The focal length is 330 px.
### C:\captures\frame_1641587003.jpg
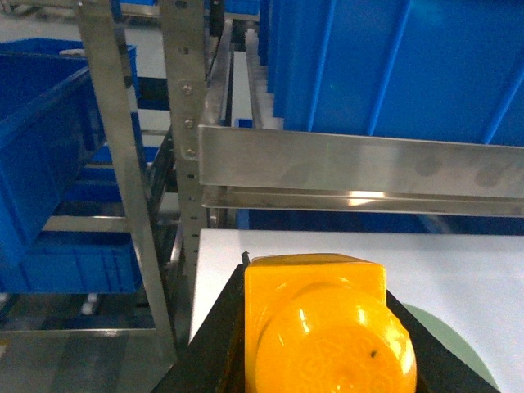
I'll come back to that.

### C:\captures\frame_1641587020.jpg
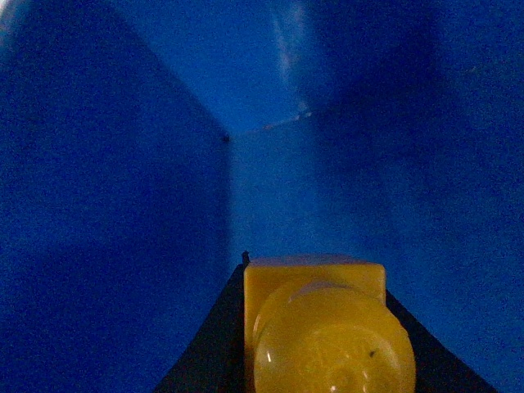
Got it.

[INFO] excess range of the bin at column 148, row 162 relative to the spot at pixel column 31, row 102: 61mm
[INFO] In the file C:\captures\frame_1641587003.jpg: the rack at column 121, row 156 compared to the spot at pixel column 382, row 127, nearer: the spot at pixel column 382, row 127
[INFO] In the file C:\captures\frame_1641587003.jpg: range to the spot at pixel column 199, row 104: 443mm
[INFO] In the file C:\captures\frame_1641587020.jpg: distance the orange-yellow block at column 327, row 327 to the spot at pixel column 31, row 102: 167mm
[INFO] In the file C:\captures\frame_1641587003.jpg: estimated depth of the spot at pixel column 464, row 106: 339mm
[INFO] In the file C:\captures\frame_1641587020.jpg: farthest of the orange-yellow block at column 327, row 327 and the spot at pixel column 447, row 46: the spot at pixel column 447, row 46
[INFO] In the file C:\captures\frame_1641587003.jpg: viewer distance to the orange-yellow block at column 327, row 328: 60mm
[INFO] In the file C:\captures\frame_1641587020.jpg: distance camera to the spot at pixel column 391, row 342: 60mm
